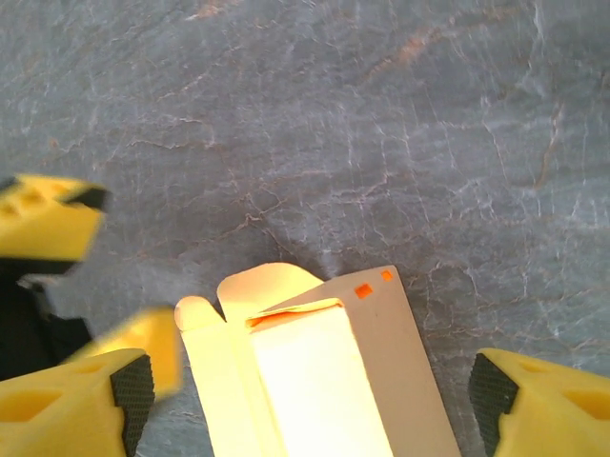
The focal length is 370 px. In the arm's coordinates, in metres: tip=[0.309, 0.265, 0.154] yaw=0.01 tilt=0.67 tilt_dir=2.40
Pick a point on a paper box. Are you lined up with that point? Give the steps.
Paper box: at (315, 368)
Spot straight below the gripper: (366, 327)
Error right in the image ≈ -0.016 m
Error up in the image ≈ -0.015 m
Image right, in the arm's axes = (cos(yaw), sin(yaw)) = (cos(0.01), sin(0.01)) = (1.000, 0.010)
Image up, in the arm's axes = (-sin(yaw), cos(yaw)) = (-0.010, 1.000)
Move = error right × image right + error up × image up = -0.016 × (1.000, 0.010) + (-0.015) × (-0.010, 1.000) = (-0.016, -0.015) m
Target = tip + move = (0.309, 0.265) + (-0.016, -0.015) = (0.293, 0.250) m
Length of the move = √((-0.016)² + (-0.015)²) = 0.022 m
Lined up (within 0.02 m)? 0.022 ≥ 0.02, so no
